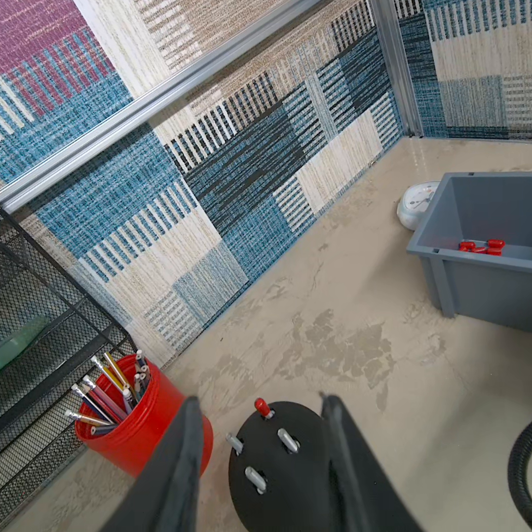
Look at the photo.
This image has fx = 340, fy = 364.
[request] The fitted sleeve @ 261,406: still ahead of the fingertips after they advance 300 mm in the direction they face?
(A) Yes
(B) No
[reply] B
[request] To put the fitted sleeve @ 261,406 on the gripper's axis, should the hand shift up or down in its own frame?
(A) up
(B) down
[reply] B
